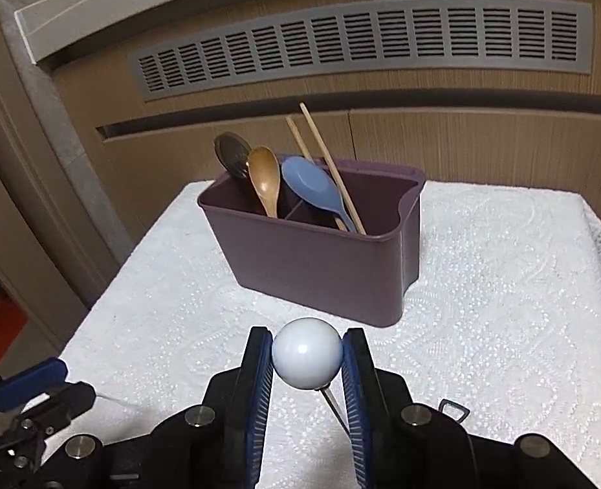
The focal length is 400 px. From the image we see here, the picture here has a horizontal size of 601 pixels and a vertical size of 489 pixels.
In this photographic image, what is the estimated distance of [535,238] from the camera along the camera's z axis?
35.9 cm

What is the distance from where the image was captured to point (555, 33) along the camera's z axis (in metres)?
0.302

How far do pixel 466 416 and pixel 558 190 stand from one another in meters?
0.318

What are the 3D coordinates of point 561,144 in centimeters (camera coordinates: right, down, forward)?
(30.2, -11.3, 37.8)

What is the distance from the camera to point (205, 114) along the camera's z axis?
53.3 cm

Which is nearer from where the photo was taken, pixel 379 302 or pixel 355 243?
pixel 355 243

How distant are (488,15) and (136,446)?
431 mm

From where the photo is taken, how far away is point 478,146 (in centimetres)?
42.4

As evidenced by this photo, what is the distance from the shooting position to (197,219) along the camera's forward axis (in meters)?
0.522

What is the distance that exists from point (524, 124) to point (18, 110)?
722mm

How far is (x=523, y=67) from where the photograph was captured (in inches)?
13.41

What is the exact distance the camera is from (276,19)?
0.399m

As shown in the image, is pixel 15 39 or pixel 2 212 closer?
pixel 15 39

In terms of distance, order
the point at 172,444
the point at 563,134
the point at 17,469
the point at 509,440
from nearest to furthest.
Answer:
the point at 172,444
the point at 17,469
the point at 509,440
the point at 563,134

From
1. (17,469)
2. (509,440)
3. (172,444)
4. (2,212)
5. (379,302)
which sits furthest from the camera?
(2,212)

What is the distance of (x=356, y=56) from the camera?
40.2 centimetres

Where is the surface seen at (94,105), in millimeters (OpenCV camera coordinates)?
(-345, -229, 573)

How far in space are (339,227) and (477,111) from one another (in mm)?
222

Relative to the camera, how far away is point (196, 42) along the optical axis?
447mm

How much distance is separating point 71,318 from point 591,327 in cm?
86.5

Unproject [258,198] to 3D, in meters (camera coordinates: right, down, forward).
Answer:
(-0.042, -0.045, 0.391)

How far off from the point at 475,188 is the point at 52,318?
78.0 centimetres

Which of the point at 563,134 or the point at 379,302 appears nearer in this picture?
the point at 379,302
